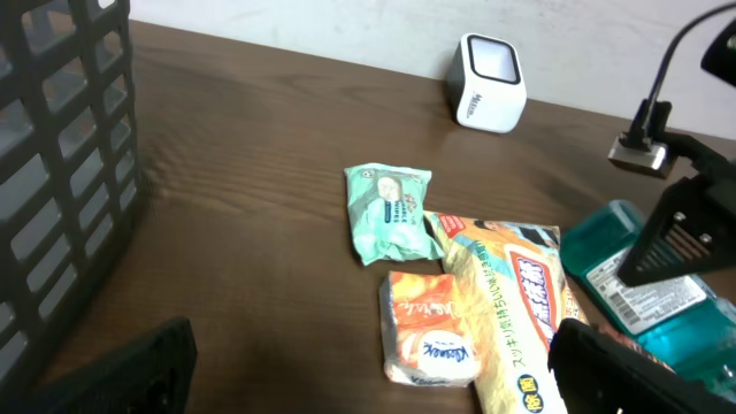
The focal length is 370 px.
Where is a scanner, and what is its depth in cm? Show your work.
Pixel: (489, 79)
Edges: (477, 129), (497, 39)
Span in the image = sqrt((497 - 477)^2 + (129 - 39)^2) = 92 px
Real span: about 12.6 cm
Distance = focal length * real span / span in the image = 370 * 12.6 / 92 = 50.7 cm
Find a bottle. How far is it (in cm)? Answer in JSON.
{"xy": [644, 291], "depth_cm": 28.6}
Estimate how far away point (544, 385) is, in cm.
19.8
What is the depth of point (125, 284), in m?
0.232
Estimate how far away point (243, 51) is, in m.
0.504
